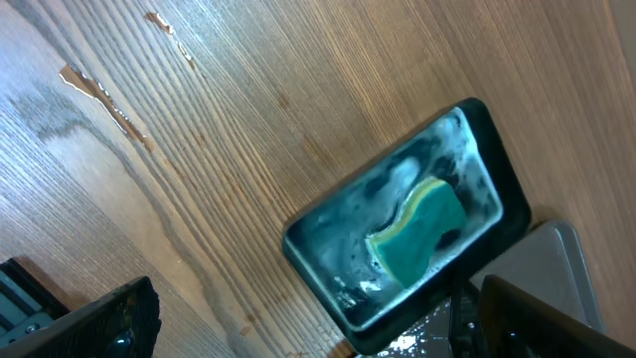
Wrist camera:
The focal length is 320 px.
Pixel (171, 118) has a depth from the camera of 306 millimetres.
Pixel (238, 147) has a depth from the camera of 326 millimetres.
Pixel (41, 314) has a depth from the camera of 294 millimetres.
